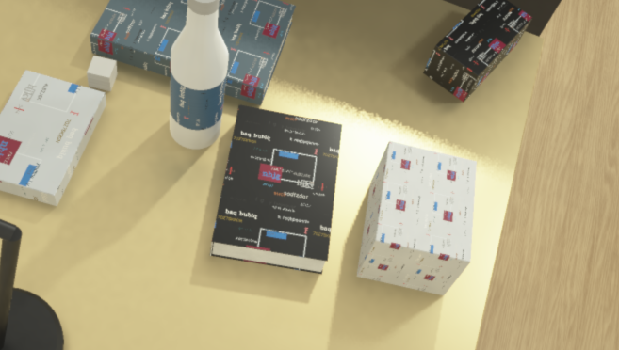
How far into the scene is the box at pixel <477, 45>, counting from the camera? 100.3 centimeters.
Please tell me the depth of the bottle at pixel <198, 71> as seen from the camera. 79.9 centimeters.
Estimate the distance between the camera and the spot at <500, 305>. 164.8 centimeters.
What's the as-the-crow-flies distance from the book at pixel <161, 16> to the spot at <308, 73>? 19.8 centimeters.
Any idea how far the cube at pixel <102, 73> is from the bottle at pixel <198, 71>? 17.9 centimeters.
